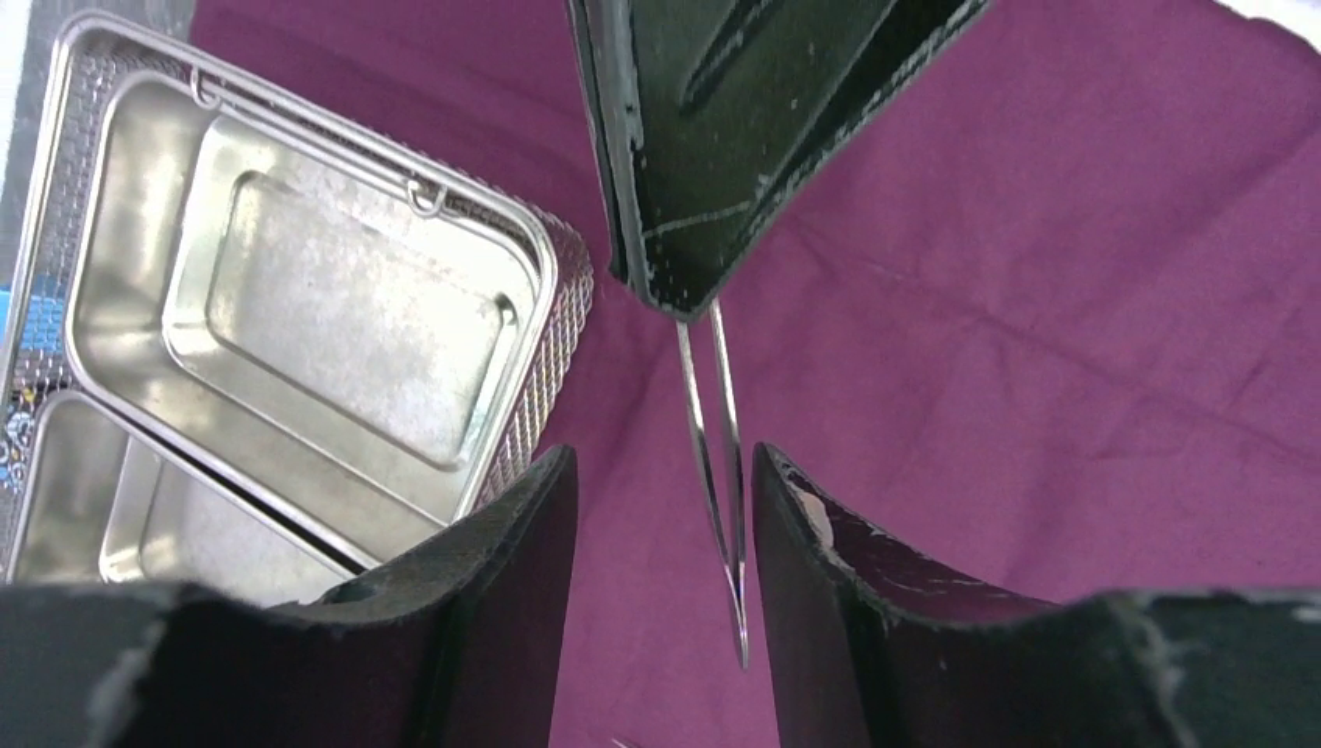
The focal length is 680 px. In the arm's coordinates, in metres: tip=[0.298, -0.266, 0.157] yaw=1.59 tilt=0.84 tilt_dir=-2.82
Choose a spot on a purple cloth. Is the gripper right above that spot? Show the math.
Purple cloth: pixel (1025, 296)
Where the gripper would land: (771, 390)
Gap right in the image ≈ 0.095 m
Gap up in the image ≈ 0.038 m
Image right, in the arm's axes = (cos(yaw), sin(yaw)) = (cos(1.59), sin(1.59)) = (-0.019, 1.000)
Image up, in the arm's axes = (-sin(yaw), cos(yaw)) = (-1.000, -0.019)
Move = gap right · image right + gap up · image up = 0.095 · (-0.019, 1.000) + 0.038 · (-1.000, -0.019) = (-0.040, 0.094) m
Goal = tip + move = (0.298, -0.266) + (-0.040, 0.094) = (0.258, -0.172) m
Length of the move = √((-0.040)² + 0.094²) = 0.102 m
Lined up (within 0.02 m)? 0.102 ≥ 0.02, so no
